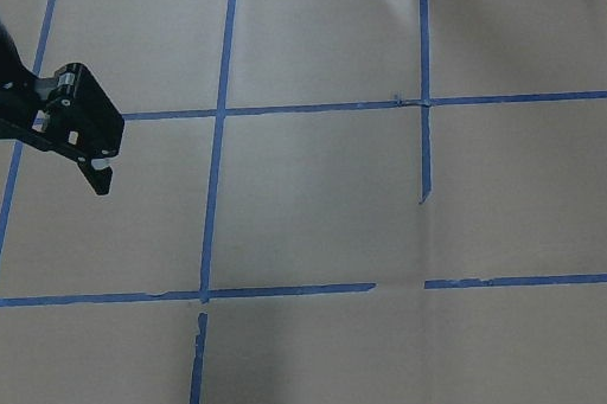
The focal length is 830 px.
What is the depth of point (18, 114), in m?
0.50
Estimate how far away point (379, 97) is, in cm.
98.7
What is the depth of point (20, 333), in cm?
88.7
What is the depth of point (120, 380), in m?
0.86
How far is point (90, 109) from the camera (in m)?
0.50
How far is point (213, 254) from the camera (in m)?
0.91
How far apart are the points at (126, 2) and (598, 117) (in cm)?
62.7
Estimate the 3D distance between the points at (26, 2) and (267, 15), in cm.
32.8
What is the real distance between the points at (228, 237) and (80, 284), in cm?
16.8
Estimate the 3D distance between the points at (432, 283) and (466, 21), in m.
0.36
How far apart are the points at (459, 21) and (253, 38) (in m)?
0.26
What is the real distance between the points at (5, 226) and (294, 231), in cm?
33.5
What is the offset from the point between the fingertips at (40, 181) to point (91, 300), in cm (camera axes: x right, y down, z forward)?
-8.6, 8.4, 31.7
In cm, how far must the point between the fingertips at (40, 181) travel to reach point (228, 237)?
34.5
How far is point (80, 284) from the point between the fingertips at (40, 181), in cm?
34.7
